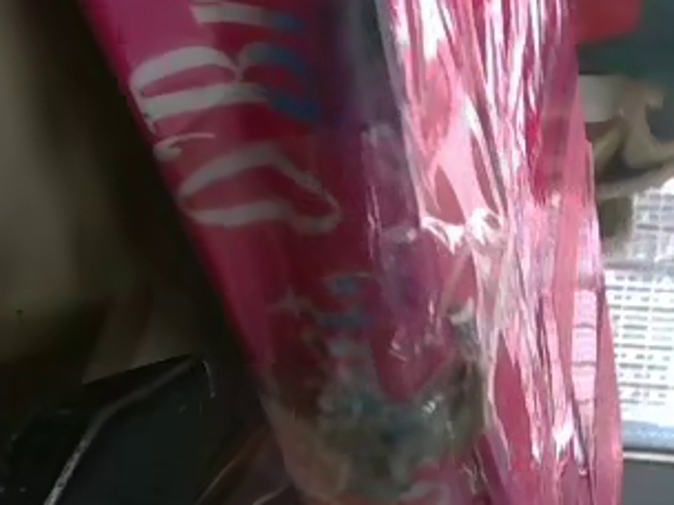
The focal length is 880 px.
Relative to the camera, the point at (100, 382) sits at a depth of 0.084 metres.
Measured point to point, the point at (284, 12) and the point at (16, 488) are 0.042 metres apart.
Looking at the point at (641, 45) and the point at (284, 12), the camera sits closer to the point at (284, 12).
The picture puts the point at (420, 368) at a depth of 0.077 metres.
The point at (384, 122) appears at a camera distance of 0.072 metres.
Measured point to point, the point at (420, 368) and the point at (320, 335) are 0.009 metres apart.
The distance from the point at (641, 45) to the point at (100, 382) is 0.343 metres.
